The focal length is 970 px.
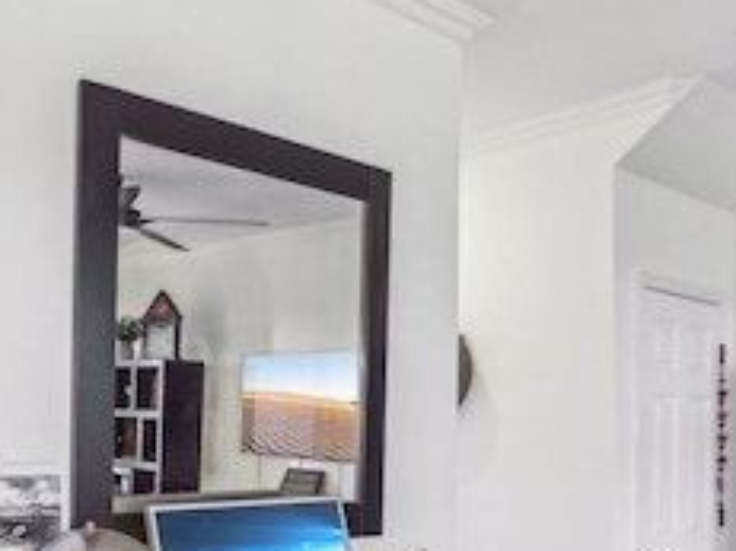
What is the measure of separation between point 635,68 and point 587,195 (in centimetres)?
54

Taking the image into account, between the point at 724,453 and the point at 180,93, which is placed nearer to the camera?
the point at 180,93

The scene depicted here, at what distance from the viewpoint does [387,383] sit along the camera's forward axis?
2691 mm

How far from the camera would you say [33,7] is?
6.51ft

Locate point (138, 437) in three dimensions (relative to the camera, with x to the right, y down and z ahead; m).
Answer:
(-0.50, 0.35, 2.03)

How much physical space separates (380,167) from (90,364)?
44.5 inches

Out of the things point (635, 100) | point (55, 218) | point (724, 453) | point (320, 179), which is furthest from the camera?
point (724, 453)

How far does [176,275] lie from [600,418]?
2.18 meters

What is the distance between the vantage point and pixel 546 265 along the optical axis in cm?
408

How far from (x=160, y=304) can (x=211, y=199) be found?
0.30m

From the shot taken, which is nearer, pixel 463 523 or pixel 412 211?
pixel 412 211

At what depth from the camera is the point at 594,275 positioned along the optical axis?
12.9 ft

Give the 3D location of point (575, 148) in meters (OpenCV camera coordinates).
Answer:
(0.78, -0.47, 4.06)

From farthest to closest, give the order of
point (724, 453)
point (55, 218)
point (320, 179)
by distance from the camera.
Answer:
point (724, 453)
point (320, 179)
point (55, 218)

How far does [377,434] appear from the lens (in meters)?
2.60

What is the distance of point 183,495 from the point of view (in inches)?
82.6

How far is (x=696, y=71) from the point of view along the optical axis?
371 centimetres

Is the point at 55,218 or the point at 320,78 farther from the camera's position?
the point at 320,78

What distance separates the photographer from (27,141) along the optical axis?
6.30 feet

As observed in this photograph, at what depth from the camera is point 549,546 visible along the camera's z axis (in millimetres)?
3908

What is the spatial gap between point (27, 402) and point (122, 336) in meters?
0.26

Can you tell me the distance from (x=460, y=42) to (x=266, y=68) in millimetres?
858

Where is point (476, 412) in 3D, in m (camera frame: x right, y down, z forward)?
(0.45, 0.60, 4.23)
